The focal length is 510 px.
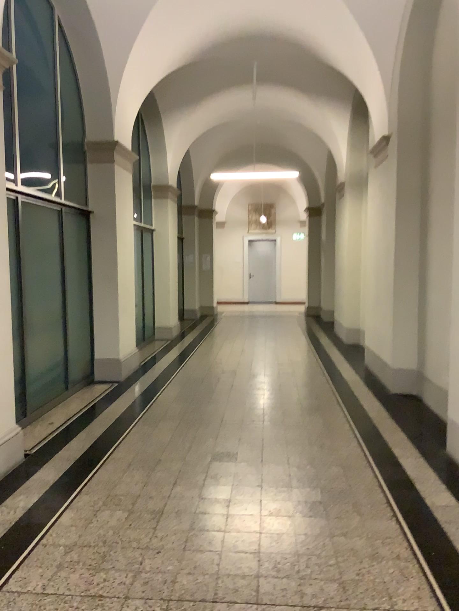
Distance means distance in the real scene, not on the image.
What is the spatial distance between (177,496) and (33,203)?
3.14 m

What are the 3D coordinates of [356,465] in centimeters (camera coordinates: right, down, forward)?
(94, 123, 373)

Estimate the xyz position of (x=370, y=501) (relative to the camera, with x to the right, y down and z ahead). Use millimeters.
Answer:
(890, 1271, 3188)

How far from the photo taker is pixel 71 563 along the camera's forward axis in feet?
8.45

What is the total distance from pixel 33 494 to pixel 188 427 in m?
1.62

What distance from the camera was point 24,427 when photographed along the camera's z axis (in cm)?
417

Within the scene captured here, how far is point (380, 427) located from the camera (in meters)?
4.48

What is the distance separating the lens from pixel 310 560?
8.49 ft

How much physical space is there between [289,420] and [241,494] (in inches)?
62.3

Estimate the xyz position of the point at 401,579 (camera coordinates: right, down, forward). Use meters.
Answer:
(0.83, 1.35, 2.43)

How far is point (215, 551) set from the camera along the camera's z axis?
2.68m

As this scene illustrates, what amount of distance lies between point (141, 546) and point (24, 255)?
2.97 metres

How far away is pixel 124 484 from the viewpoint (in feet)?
11.4

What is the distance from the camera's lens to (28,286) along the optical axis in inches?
187

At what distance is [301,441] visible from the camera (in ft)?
13.9

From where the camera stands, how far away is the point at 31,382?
477cm

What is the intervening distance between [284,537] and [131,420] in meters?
2.41
